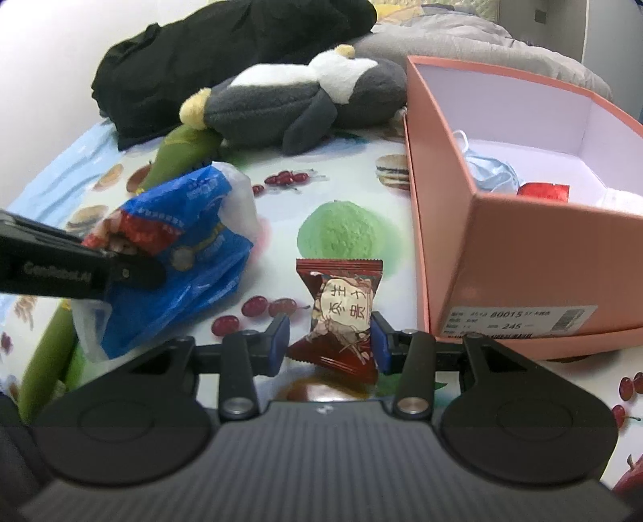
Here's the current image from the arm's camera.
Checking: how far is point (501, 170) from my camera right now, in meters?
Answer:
Around 0.263 m.
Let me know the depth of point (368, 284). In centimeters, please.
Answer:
It's roughly 14.8 cm from the lens.
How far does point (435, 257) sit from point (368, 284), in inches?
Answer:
roughly 1.5 in
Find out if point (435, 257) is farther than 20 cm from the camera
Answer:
no
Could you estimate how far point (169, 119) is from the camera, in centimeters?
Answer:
Maybe 48.2 cm.
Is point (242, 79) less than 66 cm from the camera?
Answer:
yes
